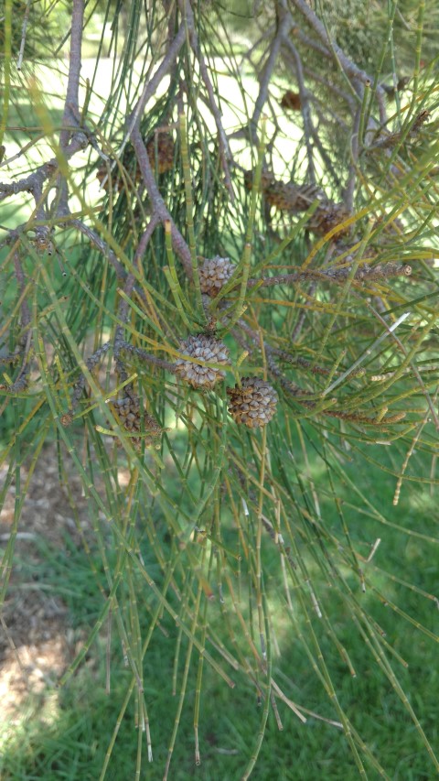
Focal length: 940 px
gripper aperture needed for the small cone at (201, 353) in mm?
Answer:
Maybe 13 mm.
